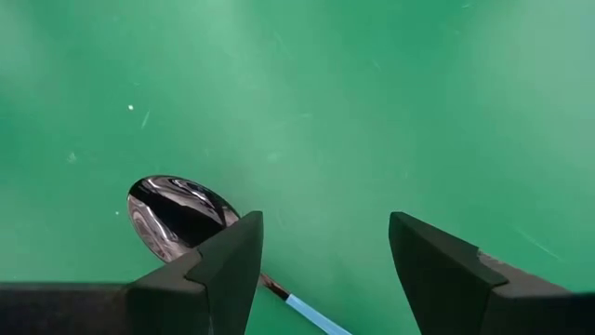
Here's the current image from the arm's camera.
Check if point x=442, y=252 is closer to camera than point x=444, y=21.
A) Yes
B) No
-> A
Tell me the distance from the viewpoint to point x=210, y=234.
A) 0.046 metres
B) 0.259 metres
C) 0.146 metres
D) 0.082 metres
-> C
Who is nearer to the camera, point x=200, y=205 or point x=460, y=224?
A) point x=460, y=224
B) point x=200, y=205
-> B
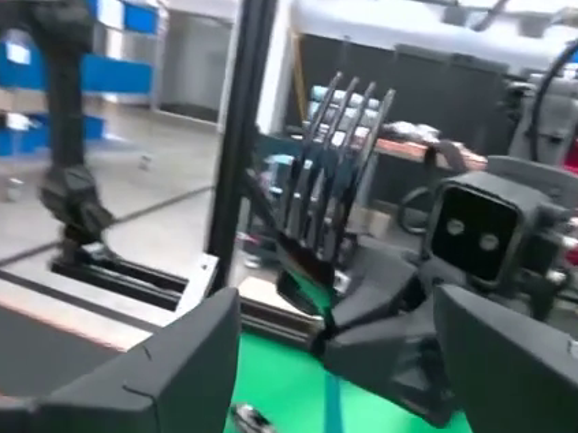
Check if point x=146, y=254 is closer to camera than point x=194, y=137.
A) No
B) Yes
-> B
Tell me the distance from the viewpoint to point x=99, y=388.
A) 0.058 metres
B) 0.028 metres
-> A
Who is nearer to the camera, point x=228, y=249 or point x=215, y=421?
A) point x=228, y=249
B) point x=215, y=421
-> B
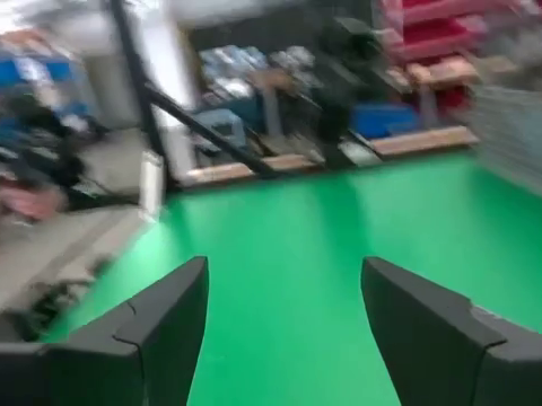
Check if point x=219, y=186 is closer to camera than point x=321, y=327.
A) Yes
B) No
-> B
Tell me the distance from the viewpoint to point x=522, y=271.
A) 0.363 metres
B) 0.093 metres
C) 0.184 metres
D) 0.047 metres
-> A
Who is nearer to the camera, point x=472, y=305 or point x=540, y=215?
A) point x=472, y=305
B) point x=540, y=215
-> A
